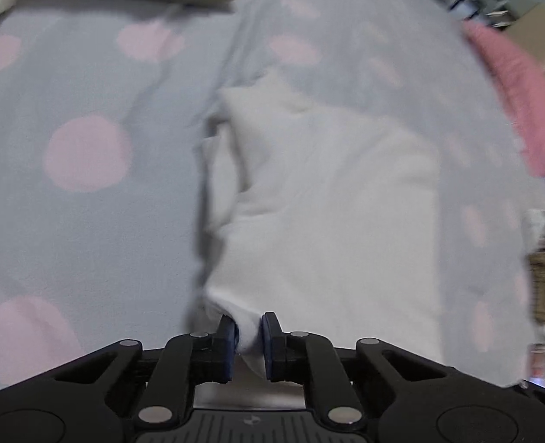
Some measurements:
Give the depth of the spot at pixel (x=372, y=374) relative to the camera. Give it in centimeters.

7.9 cm

What depth does the camera see the spot at pixel (x=320, y=47) at? Give it in centimeters.

41.1 cm

am i right that the spot at pixel (x=166, y=43) is further from camera than the spot at pixel (x=137, y=358)

Yes

What's the camera's distance to the spot at pixel (x=120, y=81)? Give it in centimeters.

25.2 cm

